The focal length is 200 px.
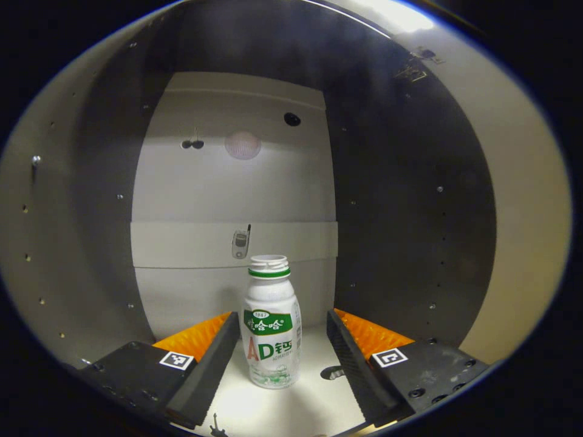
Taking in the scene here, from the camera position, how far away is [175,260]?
0.812 ft

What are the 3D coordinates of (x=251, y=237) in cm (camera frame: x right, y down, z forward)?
(-6.3, 3.5, 30.3)

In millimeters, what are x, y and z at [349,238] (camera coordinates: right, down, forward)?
(105, 40, 337)

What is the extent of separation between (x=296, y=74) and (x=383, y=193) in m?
0.346

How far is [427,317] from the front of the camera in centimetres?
17.2

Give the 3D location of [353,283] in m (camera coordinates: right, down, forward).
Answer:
(0.113, 0.130, 0.318)

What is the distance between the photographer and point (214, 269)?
10.77 inches

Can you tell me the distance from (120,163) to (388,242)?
0.381m

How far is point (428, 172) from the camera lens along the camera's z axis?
0.620ft

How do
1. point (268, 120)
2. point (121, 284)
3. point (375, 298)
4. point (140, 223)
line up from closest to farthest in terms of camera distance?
point (121, 284) < point (140, 223) < point (375, 298) < point (268, 120)

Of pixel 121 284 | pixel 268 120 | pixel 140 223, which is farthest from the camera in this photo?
pixel 268 120

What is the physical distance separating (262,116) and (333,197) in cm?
22.9

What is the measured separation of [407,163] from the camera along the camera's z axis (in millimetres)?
219

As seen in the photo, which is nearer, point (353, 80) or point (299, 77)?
point (353, 80)

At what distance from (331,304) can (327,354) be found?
0.436ft

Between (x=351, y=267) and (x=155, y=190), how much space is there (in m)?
0.358

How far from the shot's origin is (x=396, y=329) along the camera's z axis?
0.701 feet

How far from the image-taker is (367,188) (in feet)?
0.970

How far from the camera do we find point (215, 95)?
0.288 m

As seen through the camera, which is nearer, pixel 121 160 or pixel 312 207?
pixel 121 160

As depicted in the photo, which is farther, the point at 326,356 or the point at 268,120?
the point at 268,120

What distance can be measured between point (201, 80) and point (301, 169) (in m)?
0.312

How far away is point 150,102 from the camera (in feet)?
0.663
